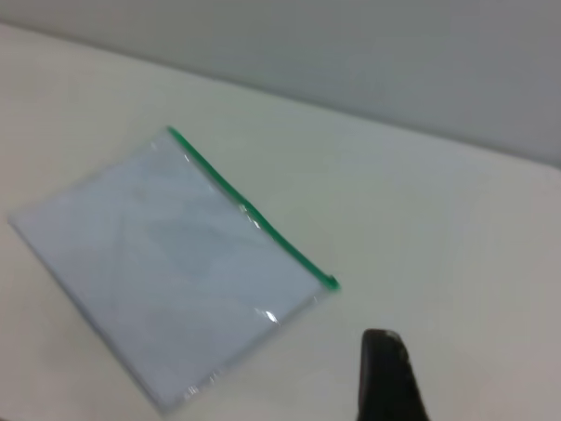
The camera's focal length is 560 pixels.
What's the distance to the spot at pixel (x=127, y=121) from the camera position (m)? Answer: Approximately 0.763 m.
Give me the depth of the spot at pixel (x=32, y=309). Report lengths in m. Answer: Roughly 0.567 m.
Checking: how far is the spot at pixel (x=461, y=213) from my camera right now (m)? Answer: It's 0.739 m away.
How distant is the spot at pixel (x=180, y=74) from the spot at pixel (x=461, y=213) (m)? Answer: Looks like 0.450 m.
